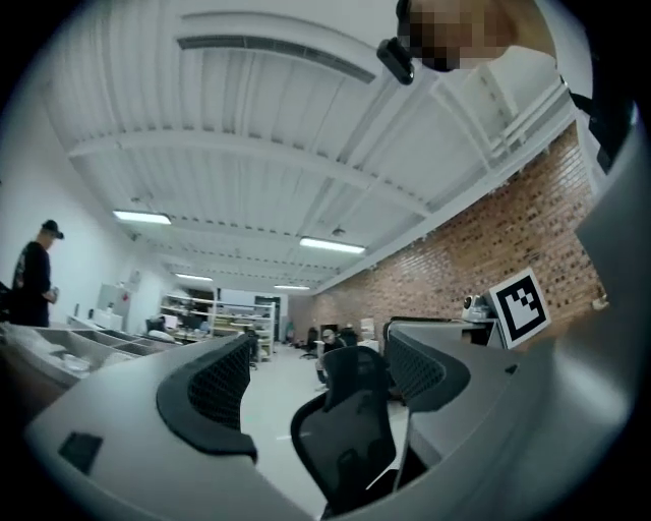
Is it pixel (395, 211) or pixel (366, 167) that's closer to the camera?

pixel (366, 167)

Is pixel (397, 238) less than 1.7 metres from the camera?

No.

Seen from the camera, which is farther off, pixel (288, 234) or pixel (415, 228)?

pixel (288, 234)

please estimate depth for pixel (204, 255)
(in m)

3.43

What's the depth of pixel (265, 280) in this frame in m?

4.71

Can you estimate how far pixel (204, 255) is from pixel (366, 167) in m?

4.12

